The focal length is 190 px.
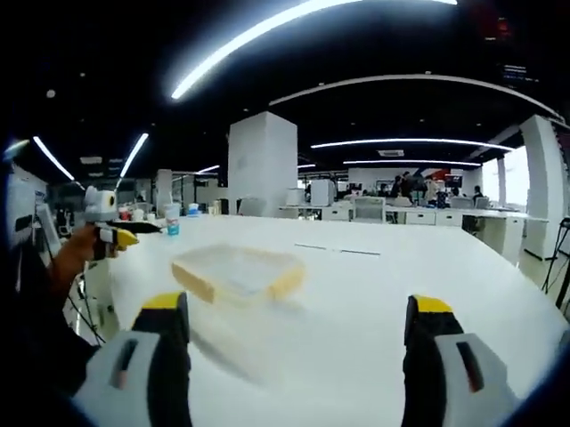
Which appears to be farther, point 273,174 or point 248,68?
point 273,174

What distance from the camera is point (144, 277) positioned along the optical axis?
12.67 inches

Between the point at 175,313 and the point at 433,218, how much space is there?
2.544 meters

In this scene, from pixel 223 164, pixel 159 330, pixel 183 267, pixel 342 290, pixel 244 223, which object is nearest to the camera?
pixel 159 330

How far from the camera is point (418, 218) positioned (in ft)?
6.571

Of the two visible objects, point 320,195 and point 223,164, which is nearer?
point 320,195

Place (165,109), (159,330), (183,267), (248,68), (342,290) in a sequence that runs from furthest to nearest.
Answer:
(165,109) > (248,68) > (342,290) > (183,267) > (159,330)

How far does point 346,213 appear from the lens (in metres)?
2.527

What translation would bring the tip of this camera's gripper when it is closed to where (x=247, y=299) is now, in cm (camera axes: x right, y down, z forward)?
(-6.0, 2.9, 4.4)

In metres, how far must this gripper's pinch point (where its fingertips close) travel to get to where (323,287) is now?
0.230

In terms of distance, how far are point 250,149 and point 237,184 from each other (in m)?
0.739

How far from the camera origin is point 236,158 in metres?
3.534

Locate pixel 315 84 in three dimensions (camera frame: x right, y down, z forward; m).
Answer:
(0.334, -2.130, 2.485)

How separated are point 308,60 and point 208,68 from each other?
132.5 cm

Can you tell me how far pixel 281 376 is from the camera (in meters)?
0.136

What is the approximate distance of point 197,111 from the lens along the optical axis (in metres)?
2.984

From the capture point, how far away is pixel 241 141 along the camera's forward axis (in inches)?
134.82

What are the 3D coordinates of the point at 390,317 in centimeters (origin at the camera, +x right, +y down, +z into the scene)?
(14.0, 14.8, 22.0)

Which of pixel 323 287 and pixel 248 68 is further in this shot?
pixel 248 68

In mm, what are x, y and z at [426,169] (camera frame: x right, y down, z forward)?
(4657, -1668, 5340)

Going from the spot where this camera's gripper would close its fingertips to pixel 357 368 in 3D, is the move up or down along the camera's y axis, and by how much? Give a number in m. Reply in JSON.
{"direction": "down", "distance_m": 0.102}

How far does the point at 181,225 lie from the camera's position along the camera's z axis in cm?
115.8

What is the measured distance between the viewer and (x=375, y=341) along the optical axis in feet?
0.578

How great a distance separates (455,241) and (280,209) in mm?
2827

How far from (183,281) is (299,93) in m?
3.316

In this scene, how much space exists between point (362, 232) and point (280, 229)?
1.340 ft

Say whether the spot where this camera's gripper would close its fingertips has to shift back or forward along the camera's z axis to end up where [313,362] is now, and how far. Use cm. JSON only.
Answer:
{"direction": "forward", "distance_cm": 2.8}
